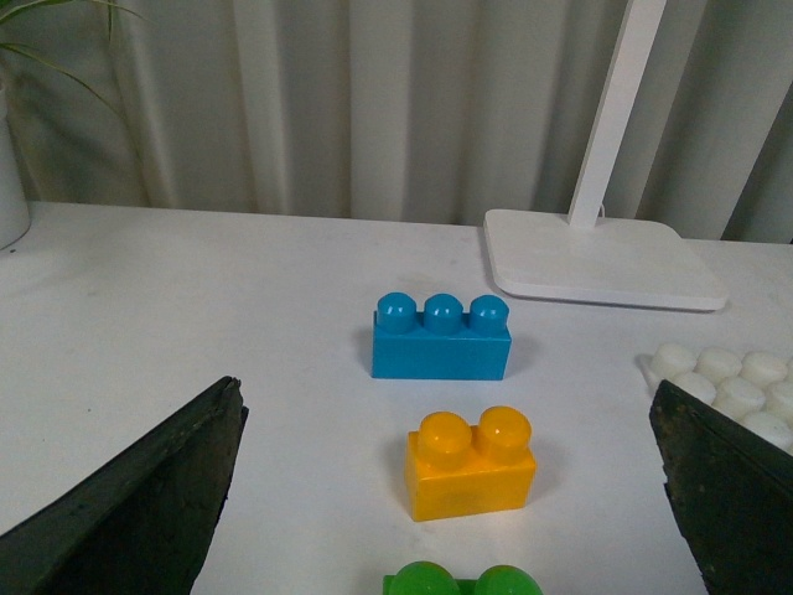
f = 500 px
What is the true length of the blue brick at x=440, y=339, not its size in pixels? It measures roughly 95 mm.
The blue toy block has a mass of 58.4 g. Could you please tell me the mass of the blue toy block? 58.4 g
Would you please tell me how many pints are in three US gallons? 24 US pints
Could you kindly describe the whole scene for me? A blue, an orange-yellow and a green toy block are spread from back to front on a white table, between two dark gripper fingers. A white stand with an upright post is at the back right, and a cluster of white rounded bumps is at the right edge. Pale gray curtains hang behind the table, and part of a plant can be seen at the left.
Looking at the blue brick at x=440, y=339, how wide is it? Probably around 62 mm.
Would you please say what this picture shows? It shows a few colorful toy building blocks on a white tabletop, with two dark gripper fingers reaching in from the lower corners.
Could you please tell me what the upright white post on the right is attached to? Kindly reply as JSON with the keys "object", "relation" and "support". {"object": "upright white post", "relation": "attached to", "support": "flat white base"}
